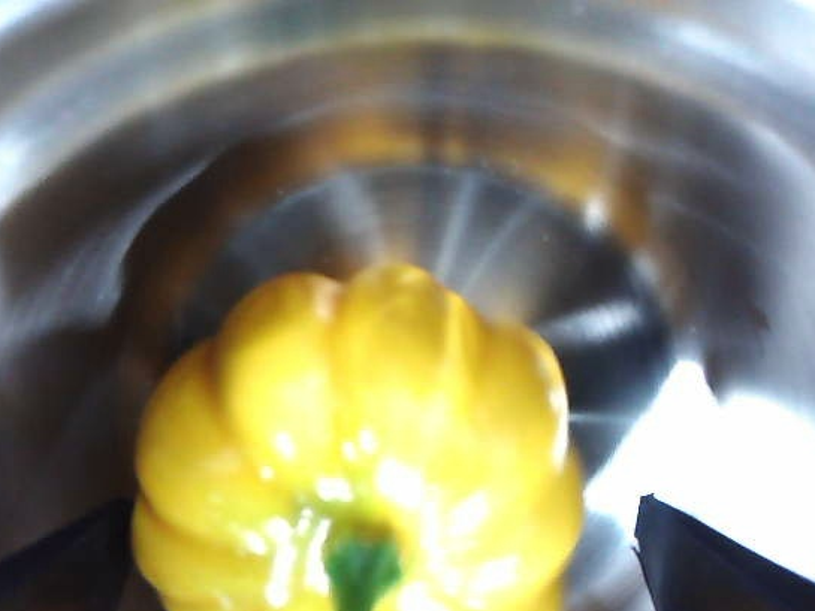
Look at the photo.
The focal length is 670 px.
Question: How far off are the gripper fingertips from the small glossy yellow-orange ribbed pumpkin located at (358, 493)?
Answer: 31 millimeters.

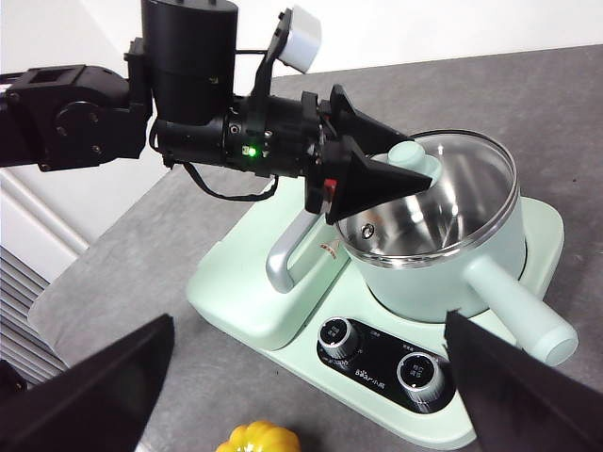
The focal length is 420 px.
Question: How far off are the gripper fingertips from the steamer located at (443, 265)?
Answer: 215 millimeters.

